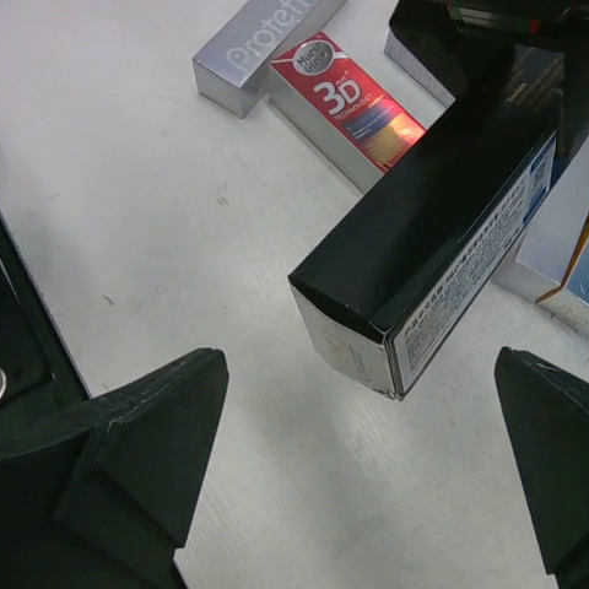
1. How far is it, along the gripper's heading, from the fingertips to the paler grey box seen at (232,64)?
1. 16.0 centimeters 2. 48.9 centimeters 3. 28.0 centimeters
3
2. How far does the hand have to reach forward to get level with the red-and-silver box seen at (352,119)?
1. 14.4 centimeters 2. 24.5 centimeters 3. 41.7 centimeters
2
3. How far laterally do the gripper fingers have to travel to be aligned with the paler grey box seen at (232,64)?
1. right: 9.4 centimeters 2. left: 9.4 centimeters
2
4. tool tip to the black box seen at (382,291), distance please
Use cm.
2.2 centimeters
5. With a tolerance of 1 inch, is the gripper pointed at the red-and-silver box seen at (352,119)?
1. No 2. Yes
1
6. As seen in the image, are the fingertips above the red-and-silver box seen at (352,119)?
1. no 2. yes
1
